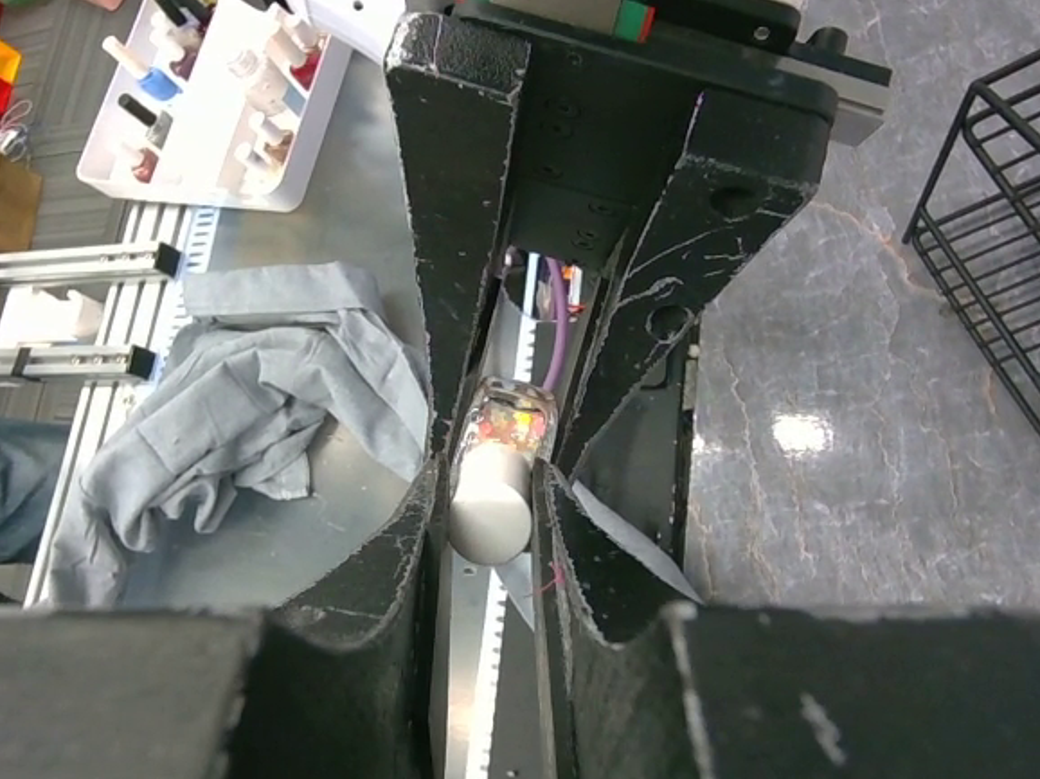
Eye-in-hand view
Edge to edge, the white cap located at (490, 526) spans 14 millimetres.
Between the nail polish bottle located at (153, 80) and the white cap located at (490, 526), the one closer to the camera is the white cap.
